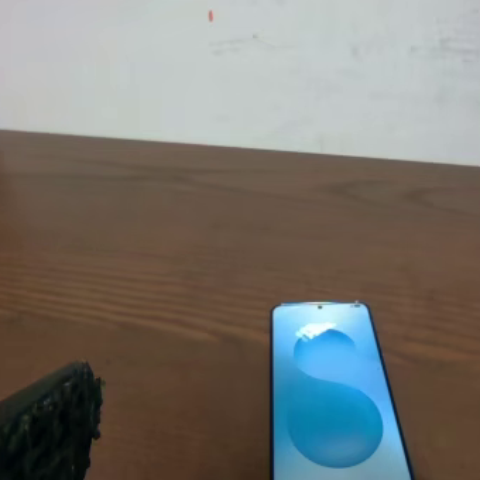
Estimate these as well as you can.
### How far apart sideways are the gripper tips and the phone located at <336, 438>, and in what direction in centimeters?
Right by 2.0 cm

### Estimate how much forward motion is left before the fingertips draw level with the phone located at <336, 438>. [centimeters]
10.7 cm

